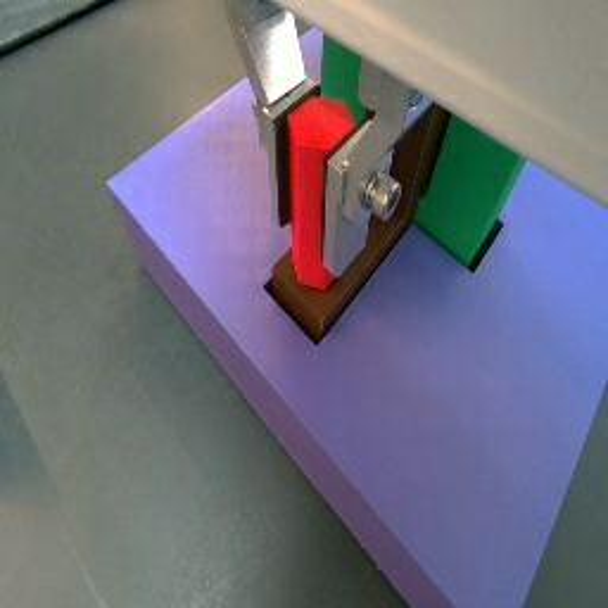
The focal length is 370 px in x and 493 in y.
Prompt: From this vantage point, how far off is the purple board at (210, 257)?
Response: 18 centimeters.

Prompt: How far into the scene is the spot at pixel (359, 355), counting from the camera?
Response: 16 centimeters.

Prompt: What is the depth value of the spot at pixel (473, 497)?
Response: 14 centimeters.

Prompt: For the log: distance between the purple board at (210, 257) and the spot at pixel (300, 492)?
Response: 10 centimeters.

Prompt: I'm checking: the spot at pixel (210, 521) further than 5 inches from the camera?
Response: Yep.

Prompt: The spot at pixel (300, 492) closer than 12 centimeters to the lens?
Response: Nope.

